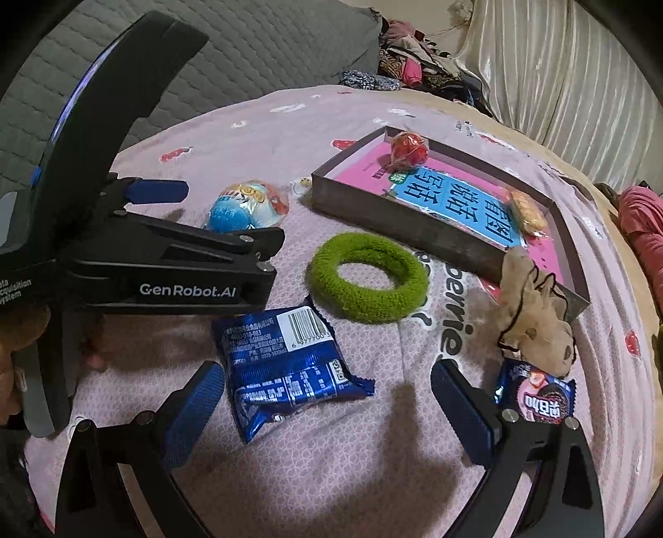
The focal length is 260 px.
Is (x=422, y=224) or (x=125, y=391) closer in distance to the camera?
(x=125, y=391)

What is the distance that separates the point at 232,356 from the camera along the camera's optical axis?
11.3cm

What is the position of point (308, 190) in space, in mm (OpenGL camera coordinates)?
(-21, 102, -248)

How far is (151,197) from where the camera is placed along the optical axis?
0.15 metres

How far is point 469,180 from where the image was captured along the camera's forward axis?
0.30m

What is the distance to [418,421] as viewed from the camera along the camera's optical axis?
0.11 m

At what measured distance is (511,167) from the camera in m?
0.36

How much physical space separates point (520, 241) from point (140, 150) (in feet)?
1.92

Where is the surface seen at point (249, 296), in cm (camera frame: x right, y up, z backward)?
(-3.1, -0.3, -9.4)

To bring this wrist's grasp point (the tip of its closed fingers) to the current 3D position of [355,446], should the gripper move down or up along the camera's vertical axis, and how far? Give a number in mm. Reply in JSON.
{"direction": "down", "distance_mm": 38}

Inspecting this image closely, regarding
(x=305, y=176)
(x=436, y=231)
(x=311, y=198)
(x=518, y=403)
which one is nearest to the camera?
(x=518, y=403)

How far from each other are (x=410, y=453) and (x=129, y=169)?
455 mm

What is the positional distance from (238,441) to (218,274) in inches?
3.17

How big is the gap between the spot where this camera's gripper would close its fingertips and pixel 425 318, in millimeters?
70

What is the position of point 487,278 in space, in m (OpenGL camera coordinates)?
(0.140, 0.010, -0.194)

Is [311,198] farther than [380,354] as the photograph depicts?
Yes

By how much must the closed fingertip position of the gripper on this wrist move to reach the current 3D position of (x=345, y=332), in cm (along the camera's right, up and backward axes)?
(0.9, 1.1, -1.9)

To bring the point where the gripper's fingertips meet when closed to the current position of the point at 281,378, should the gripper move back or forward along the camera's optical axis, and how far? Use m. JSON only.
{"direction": "back", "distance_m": 0.020}

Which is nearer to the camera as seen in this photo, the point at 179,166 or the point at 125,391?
the point at 125,391

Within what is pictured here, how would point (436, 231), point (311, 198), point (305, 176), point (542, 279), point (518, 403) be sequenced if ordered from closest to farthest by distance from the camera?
point (518, 403), point (542, 279), point (436, 231), point (311, 198), point (305, 176)

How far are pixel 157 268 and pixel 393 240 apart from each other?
19.2cm

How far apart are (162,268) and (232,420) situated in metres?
0.08

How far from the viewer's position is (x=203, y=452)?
9.3 centimetres

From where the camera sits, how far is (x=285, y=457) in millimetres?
97

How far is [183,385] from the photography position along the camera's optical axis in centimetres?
11.5

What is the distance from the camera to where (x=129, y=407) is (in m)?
0.10

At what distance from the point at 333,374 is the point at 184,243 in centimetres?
8.6
